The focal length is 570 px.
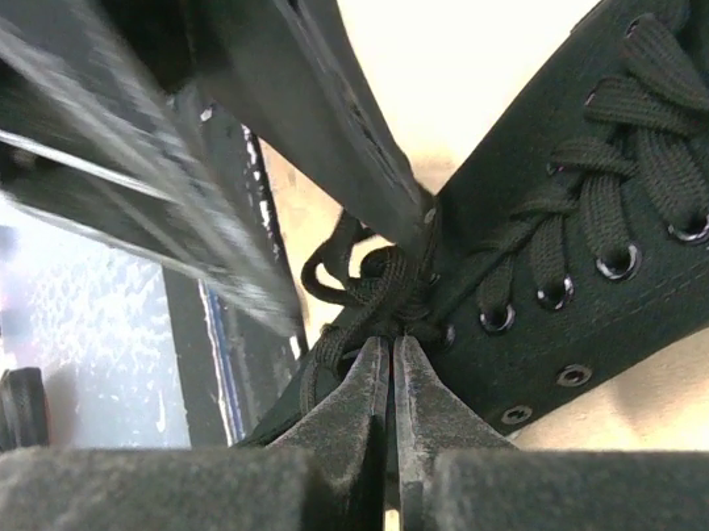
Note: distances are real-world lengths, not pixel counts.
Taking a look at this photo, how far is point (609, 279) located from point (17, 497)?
0.113 m

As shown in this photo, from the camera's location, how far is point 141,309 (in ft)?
1.281

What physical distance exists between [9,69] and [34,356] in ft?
1.685

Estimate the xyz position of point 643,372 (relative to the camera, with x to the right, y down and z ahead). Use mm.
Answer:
(84, 31, 158)

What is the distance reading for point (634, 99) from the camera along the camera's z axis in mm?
121

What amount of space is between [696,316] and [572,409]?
0.221 feet

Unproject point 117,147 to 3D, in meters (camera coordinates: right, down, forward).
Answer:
(-0.042, -0.021, 0.107)

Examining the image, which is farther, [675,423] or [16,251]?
[16,251]

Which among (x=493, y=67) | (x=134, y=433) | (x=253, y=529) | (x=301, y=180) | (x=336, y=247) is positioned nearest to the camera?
(x=253, y=529)

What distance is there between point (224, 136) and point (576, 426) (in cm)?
24.4

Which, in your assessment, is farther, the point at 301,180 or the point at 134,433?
the point at 134,433

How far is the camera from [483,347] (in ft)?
0.451

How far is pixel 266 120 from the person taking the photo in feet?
0.475

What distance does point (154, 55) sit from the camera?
148mm

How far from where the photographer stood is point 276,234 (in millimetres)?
294

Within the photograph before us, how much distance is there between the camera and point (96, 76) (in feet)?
0.314

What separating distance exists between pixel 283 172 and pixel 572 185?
0.187 metres

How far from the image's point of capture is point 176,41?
149 mm

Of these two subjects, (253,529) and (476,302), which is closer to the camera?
(253,529)

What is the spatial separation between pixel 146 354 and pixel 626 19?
1.118 ft

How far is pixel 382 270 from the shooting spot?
5.98 inches

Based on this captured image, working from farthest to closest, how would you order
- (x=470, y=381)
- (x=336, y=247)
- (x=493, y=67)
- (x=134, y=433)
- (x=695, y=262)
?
(x=134, y=433) > (x=493, y=67) > (x=336, y=247) > (x=470, y=381) > (x=695, y=262)

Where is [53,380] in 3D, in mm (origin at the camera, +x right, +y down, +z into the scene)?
(-265, 102, 519)
